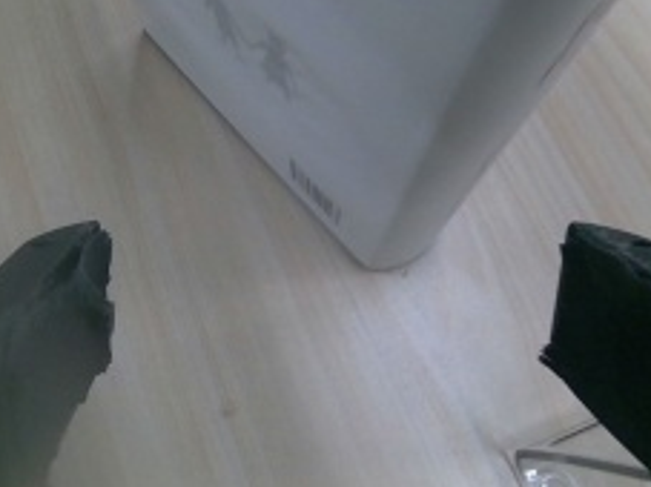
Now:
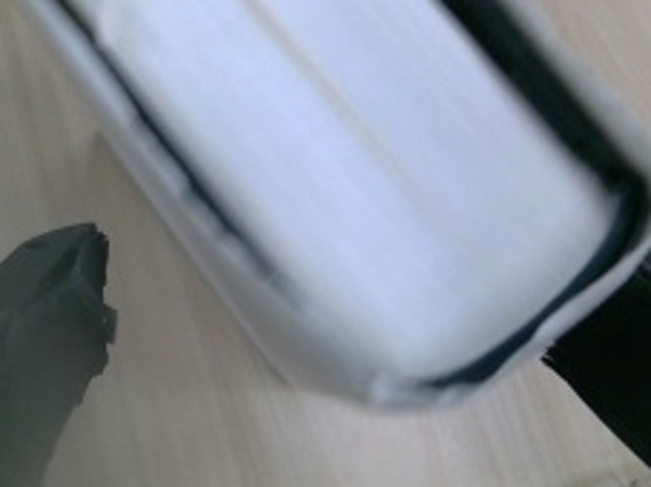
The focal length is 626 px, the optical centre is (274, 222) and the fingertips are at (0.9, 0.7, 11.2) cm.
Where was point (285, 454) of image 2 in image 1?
[368, 339]
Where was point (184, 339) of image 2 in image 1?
[250, 232]
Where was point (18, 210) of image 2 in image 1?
[66, 116]
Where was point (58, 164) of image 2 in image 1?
[103, 69]
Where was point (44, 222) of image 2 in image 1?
[93, 126]
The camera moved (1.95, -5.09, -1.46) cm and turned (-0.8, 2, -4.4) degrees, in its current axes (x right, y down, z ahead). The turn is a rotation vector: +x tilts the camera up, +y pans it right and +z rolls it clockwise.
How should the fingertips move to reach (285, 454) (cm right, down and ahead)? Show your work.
Same point in image 1: (368, 339)
Lens distortion: small
Corrected for the turn = (368, 339) rotated by (0.8, -2, 4.4) degrees = (337, 335)
Shift in y = 335 - 454 = -119 px
Pixels from centre = 335 - 222 = 113 px
Depth = (focal length * move down - pixels from centre * move ahead) / shift = (626 * (-5.09) - 113 * (-1.46)) / (-119) = (-3186.34 - (-164.98)) / (-119) = -3021.36 / (-119) = 25.4 cm
Right of the camera = (x - centre x) * depth / focal length = (285 - 274) * 25.4 / 626 = 0.4 cm
Down from the camera = (y - centre y) * depth / focal length = (454 - 222) * 25.4 / 626 = 9.4 cm
From the fingertips = (right, down, depth) - fingertips = (0.4, 9.4, 25.4) - (0.9, 0.7, 11.2) = (-0.5, 8.7, 14.2) cm
Between the fingers? no
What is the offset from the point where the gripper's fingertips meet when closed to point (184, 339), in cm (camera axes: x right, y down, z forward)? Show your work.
Same point in image 1: (250, 232)
Lens distortion: small
Corrected for the turn = (250, 232) rotated by (0.8, -2, 4.4) degrees = (228, 221)
Shift in y = 221 - 339 = -118 px
Pixels from centre = 221 - 222 = -1 px
Depth = (focal length * move down - pixels from centre * move ahead) / shift = (626 * (-5.09) - (-1) * (-1.46)) / (-118) = (-3186.34 - 1.46) / (-118) = -3187.8 / (-118) = 27.0 cm
Right of the camera = (x - centre x) * depth / focal length = (184 - 274) * 27.0 / 626 = -3.9 cm
Down from the camera = (y - centre y) * depth / focal length = (339 - 222) * 27.0 / 626 = 5.0 cm
From the fingertips = (right, down, depth) - fingertips = (-3.9, 5.0, 27.0) - (0.9, 0.7, 11.2) = (-4.8, 4.3, 15.8) cm
Between the fingers? no
